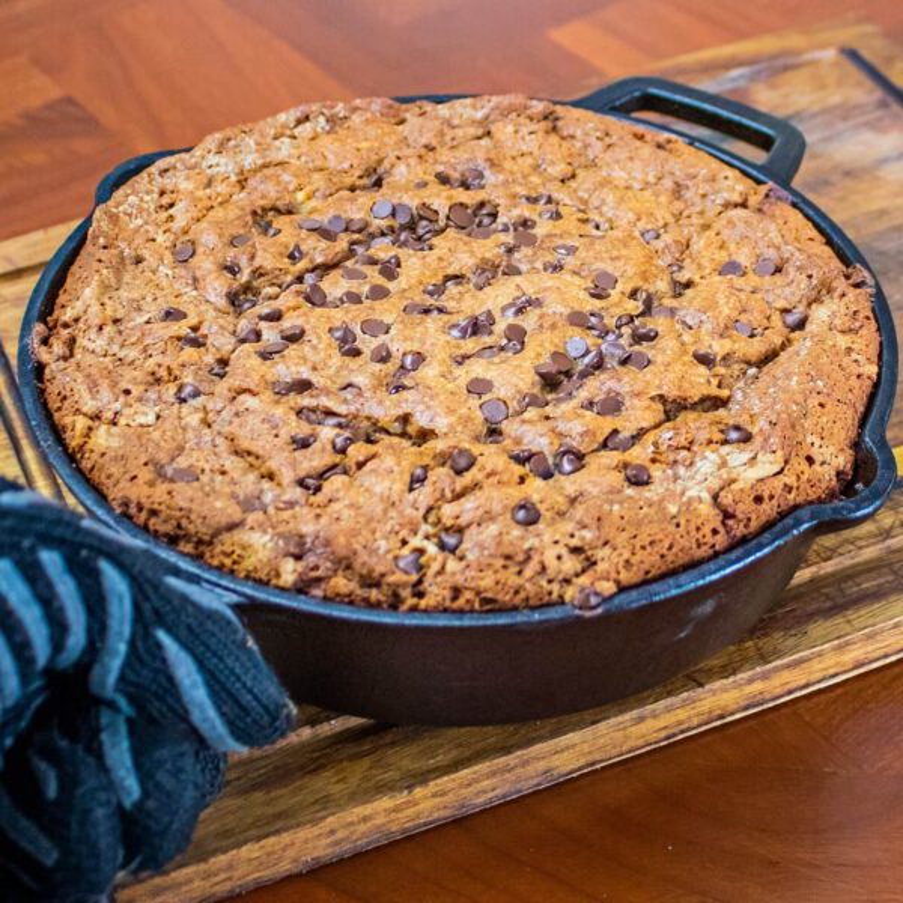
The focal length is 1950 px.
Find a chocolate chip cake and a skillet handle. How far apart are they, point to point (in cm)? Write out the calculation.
Chocolate chip cake: at (456, 355), depth ≈ 64.6 cm
Skillet handle: at (708, 115), depth ≈ 76.8 cm
Difference in the image plane ≈ 14.2 cm
Depth difference = 76.8 - 64.6 = 12.2 cm
Straight-line distance = √(difference in the image plane² + depth difference²) = √(14.2² + 12.2²) = 18.7 cm
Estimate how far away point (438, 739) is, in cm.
63.2
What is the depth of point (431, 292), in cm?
67.0
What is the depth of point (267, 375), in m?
0.640
